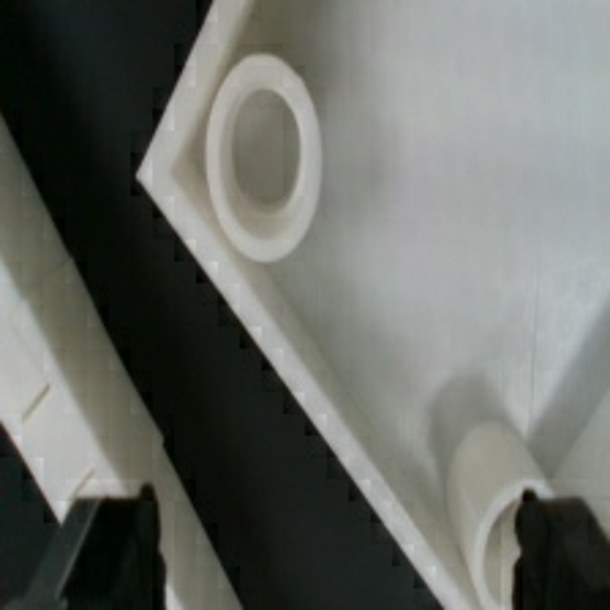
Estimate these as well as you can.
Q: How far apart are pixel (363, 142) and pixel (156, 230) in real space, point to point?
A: Around 7.4 centimeters
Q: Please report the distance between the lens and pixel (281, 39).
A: Around 14.1 centimeters
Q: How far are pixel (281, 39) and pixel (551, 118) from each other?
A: Around 9.5 centimeters
